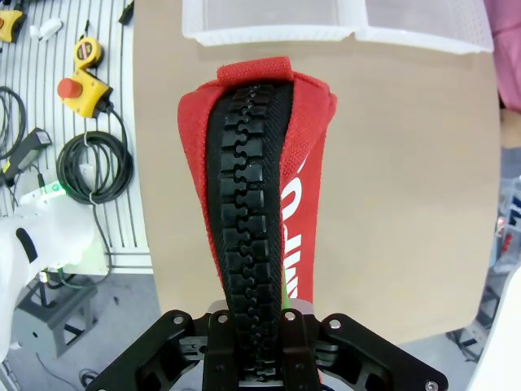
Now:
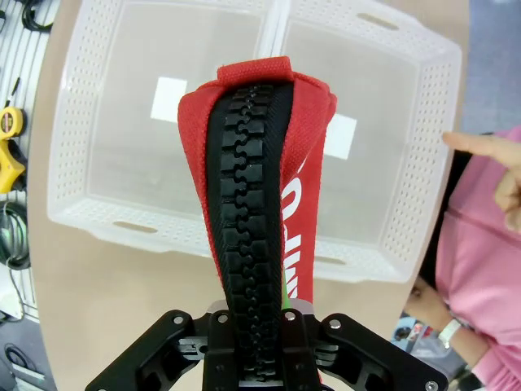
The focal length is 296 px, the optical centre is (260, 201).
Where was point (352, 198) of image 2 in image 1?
[426, 13]
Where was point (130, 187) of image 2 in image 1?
[251, 27]
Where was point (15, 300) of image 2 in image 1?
[99, 251]
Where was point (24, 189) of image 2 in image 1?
[109, 109]
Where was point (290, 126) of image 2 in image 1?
on the gripper
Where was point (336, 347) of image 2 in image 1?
on the gripper
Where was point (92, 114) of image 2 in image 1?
out of view
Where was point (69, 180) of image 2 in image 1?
[196, 19]
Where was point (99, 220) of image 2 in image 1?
[237, 33]
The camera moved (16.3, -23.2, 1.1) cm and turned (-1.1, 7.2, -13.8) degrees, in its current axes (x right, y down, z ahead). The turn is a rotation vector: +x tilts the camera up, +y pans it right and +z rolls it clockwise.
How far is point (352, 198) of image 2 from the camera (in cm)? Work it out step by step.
In image 1: (426, 13)
Lens distortion: too large to triangulate
Estimated depth ≈ 36.3 cm
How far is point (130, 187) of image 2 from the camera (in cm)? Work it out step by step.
In image 1: (251, 27)
Lens distortion: too large to triangulate
Estimated depth ≈ 34.4 cm
